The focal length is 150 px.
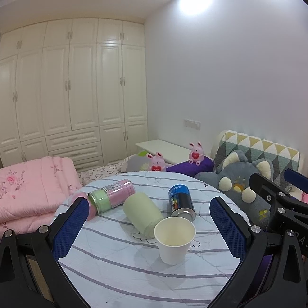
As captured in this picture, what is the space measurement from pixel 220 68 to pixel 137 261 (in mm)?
1438

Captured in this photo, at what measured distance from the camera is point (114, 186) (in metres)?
0.400

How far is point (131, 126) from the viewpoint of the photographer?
2.171m

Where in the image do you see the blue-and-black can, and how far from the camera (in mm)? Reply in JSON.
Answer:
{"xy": [179, 199], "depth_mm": 352}

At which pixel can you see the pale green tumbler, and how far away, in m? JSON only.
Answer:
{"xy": [143, 213], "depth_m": 0.306}

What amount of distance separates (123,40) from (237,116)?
1.897 meters

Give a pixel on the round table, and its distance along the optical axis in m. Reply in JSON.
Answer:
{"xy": [128, 280], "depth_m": 0.190}

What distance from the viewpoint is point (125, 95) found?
6.508ft

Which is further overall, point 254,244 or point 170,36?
point 170,36

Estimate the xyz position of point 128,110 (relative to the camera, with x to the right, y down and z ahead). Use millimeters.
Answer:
(-377, -641, 2077)

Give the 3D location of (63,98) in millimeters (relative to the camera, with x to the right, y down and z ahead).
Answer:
(-1148, -721, 1519)

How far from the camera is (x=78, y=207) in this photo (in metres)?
0.087

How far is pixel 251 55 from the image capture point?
773mm

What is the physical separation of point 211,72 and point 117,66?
132.4 centimetres

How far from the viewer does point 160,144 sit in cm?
184.3

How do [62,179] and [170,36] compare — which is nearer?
[62,179]

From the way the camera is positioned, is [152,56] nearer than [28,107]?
No

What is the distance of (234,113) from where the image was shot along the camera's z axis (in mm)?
1083

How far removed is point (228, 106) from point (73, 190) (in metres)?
1.403

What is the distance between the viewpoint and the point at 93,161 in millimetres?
1977
